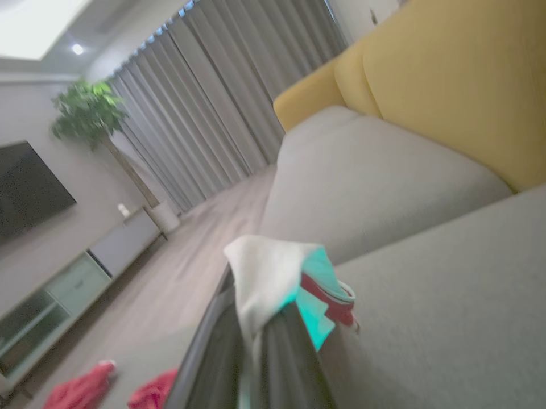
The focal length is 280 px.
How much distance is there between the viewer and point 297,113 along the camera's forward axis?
109.15 inches

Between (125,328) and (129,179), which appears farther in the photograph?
(129,179)

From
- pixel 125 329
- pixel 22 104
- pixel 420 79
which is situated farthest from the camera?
pixel 22 104

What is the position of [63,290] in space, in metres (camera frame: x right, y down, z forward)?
(-1.538, 0.628, 1.876)

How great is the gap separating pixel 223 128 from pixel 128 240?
6.229 feet

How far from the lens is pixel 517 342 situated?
0.739ft

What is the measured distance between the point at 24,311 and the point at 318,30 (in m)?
3.81

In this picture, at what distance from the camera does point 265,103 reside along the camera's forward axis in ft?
11.78

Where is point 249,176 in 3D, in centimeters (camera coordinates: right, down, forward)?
(-32.3, -38.6, 389.8)

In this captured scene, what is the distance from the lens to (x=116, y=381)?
1.559 ft

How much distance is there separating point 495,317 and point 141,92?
4.18 meters

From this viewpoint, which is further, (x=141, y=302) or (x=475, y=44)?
(x=141, y=302)

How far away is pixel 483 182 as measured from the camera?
53.9 cm

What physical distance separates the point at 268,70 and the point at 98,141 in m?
2.19

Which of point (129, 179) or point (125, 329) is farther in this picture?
point (129, 179)

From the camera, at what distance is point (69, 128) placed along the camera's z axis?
9.652 feet

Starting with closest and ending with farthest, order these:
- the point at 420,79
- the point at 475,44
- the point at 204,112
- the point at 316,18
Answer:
the point at 475,44, the point at 420,79, the point at 316,18, the point at 204,112

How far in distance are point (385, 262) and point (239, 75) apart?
354.4cm

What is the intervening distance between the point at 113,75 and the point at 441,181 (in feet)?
13.63

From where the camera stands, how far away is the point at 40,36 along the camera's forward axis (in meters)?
2.61

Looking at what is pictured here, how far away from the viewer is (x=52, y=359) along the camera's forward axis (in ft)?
5.57

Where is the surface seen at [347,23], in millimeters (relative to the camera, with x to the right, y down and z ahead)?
(671, -1638, 2693)

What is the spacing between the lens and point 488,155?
59.5 cm
